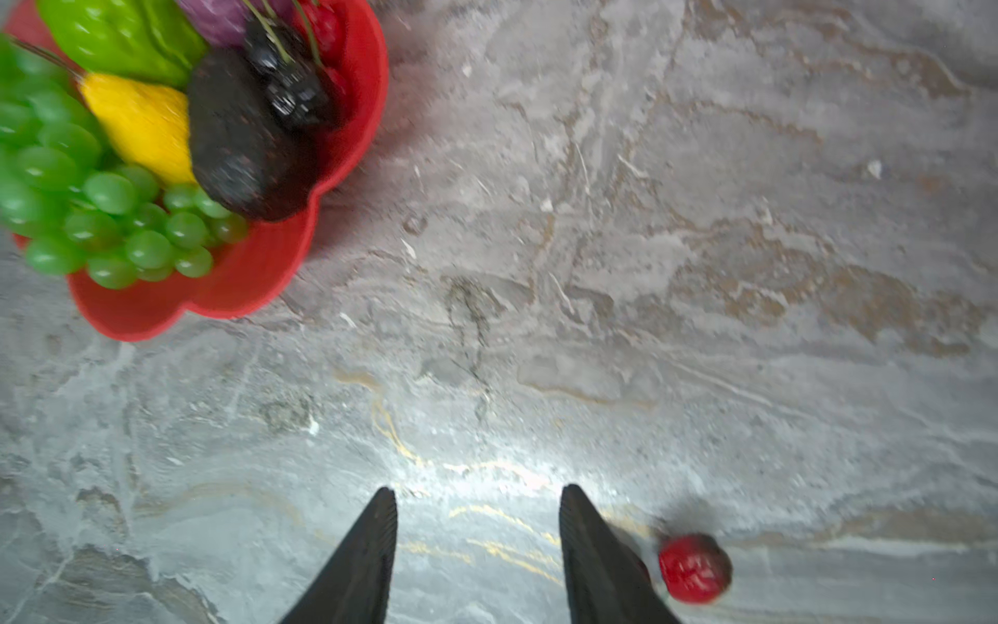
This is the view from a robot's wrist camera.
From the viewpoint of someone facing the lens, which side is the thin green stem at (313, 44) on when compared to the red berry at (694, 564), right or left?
right
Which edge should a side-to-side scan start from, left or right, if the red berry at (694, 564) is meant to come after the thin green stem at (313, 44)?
left
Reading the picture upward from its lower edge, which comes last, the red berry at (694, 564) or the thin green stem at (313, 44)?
the thin green stem
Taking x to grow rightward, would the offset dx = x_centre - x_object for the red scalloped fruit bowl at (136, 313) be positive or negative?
positive
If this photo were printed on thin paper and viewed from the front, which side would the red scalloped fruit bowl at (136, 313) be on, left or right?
left
